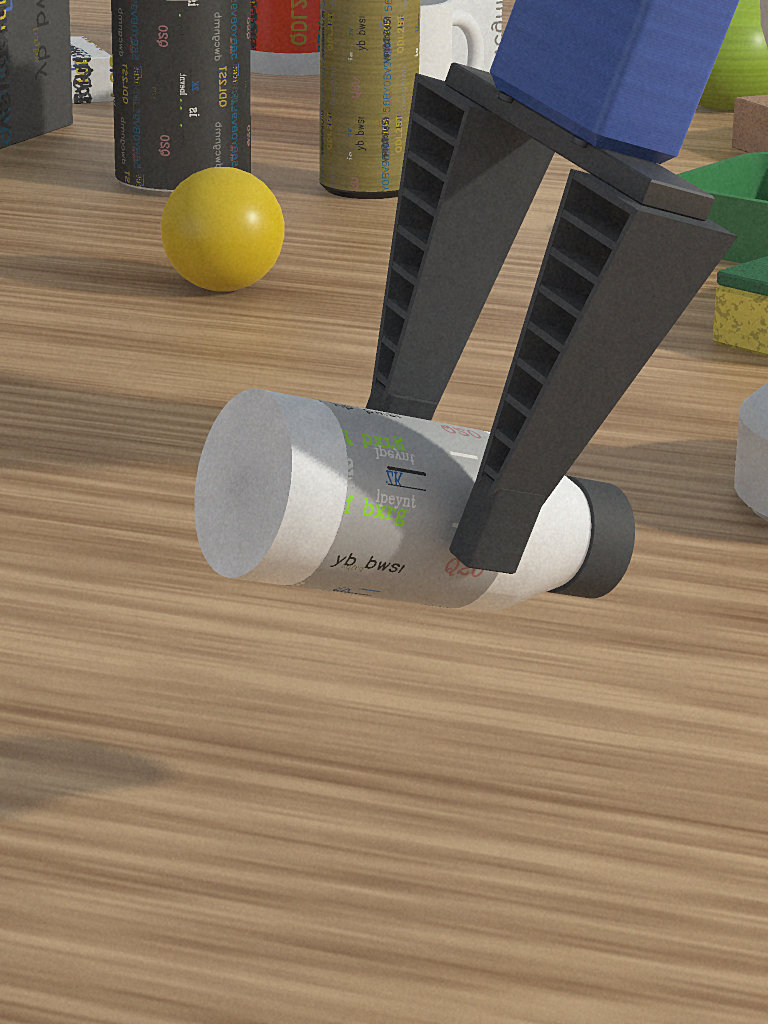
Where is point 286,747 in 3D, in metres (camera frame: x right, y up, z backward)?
(-0.027, -0.065, -0.659)

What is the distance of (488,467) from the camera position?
551mm

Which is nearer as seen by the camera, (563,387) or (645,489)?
(563,387)

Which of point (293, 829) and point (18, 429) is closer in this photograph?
point (293, 829)

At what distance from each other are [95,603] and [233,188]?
0.366 meters

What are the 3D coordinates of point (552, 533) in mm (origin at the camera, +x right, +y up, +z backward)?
(41, -5, -577)

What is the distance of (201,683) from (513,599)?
146 mm

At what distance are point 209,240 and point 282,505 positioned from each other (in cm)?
54.8

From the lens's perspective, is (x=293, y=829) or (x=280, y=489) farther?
(x=293, y=829)

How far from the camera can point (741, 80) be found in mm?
1497

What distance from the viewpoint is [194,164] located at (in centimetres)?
127.1

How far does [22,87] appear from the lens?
1.399m

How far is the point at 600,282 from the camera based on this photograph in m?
0.517

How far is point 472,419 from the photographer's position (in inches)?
36.70

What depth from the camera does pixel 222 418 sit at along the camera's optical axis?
0.566 metres

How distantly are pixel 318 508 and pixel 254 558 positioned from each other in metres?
0.019

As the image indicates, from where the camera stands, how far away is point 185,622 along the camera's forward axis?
0.739 m
